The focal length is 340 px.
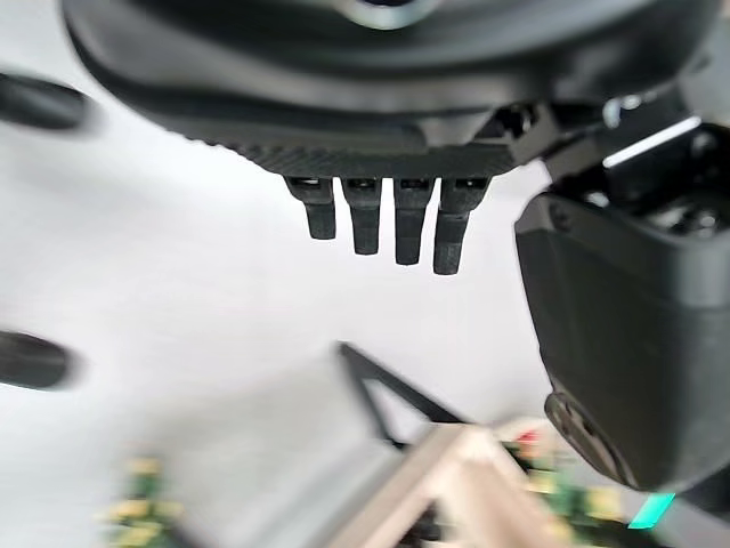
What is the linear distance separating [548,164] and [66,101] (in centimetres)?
61.8

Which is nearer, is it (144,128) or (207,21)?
(207,21)

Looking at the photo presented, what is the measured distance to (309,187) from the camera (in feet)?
0.441

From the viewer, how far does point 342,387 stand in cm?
79.1

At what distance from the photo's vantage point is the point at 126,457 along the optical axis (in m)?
0.552

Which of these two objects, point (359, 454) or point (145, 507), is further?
point (359, 454)

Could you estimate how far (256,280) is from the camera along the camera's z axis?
0.635 meters

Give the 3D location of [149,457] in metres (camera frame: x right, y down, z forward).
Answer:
(-0.380, 0.280, 0.572)

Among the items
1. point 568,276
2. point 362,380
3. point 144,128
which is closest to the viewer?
point 568,276

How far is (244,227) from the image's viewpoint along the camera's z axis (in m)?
0.608

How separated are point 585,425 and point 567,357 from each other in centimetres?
2.0

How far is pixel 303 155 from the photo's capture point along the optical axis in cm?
7.4

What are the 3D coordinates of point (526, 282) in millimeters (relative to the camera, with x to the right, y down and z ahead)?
(37, -1, 88)

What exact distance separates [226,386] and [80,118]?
45.7cm

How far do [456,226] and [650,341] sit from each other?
0.103 m

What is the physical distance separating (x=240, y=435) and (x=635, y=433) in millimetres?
718

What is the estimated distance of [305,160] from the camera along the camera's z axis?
0.250 ft

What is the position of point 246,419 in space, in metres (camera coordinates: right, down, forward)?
(-0.257, 0.254, 0.667)

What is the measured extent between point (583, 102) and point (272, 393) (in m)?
0.726

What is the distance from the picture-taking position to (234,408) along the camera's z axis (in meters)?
0.648

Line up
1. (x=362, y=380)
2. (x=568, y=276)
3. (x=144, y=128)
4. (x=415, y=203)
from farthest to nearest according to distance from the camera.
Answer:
1. (x=362, y=380)
2. (x=144, y=128)
3. (x=415, y=203)
4. (x=568, y=276)

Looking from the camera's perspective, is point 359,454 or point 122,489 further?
point 359,454

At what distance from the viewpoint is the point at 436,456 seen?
0.408 metres
